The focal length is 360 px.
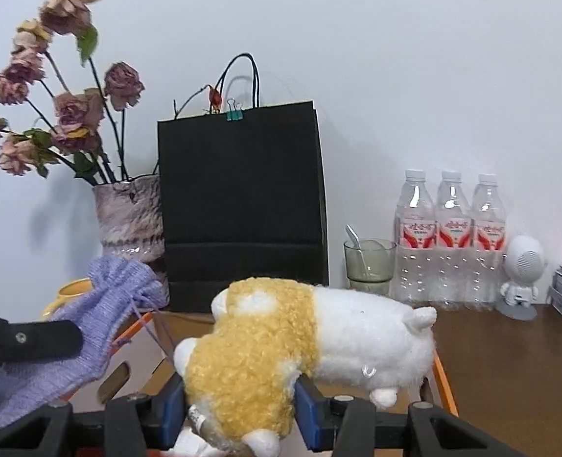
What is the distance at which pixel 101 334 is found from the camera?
174mm

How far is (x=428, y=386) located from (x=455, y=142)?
1.402ft

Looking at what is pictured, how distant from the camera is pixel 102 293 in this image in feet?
0.630

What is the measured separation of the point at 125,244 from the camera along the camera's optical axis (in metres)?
0.576

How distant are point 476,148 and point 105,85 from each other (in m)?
0.594

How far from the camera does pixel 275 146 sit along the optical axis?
20.12 inches

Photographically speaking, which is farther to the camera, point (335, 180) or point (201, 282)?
point (335, 180)

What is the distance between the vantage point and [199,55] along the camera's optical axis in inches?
24.07

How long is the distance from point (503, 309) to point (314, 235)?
0.360 meters

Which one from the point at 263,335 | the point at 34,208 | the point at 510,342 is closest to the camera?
the point at 263,335

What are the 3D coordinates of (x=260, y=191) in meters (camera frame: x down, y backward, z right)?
(-0.053, -0.527, -0.029)

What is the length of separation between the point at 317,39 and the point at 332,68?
0.197 ft

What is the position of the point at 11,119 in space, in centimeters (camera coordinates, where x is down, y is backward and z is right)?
(-31.7, -71.3, -66.4)

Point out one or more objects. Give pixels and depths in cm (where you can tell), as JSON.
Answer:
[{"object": "glass", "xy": [370, 260]}, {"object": "plush", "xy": [289, 339], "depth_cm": 13.5}, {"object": "black bag", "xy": [243, 202], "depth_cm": 53.6}, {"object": "vase", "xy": [130, 221], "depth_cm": 57.2}]

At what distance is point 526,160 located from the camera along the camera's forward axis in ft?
1.745

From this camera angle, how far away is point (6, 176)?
0.763 m

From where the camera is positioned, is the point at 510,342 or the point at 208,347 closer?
the point at 208,347

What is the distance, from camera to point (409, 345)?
149 mm
